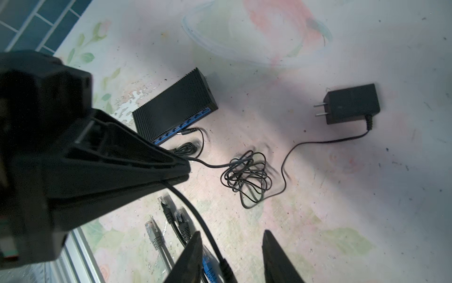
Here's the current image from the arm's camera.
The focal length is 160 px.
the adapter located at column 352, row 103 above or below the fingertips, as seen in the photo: Above.
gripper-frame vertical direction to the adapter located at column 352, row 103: Up.
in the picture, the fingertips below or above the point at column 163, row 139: Below.
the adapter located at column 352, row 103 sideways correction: Right by 14.9 centimeters.
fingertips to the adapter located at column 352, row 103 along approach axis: 13.0 centimeters.
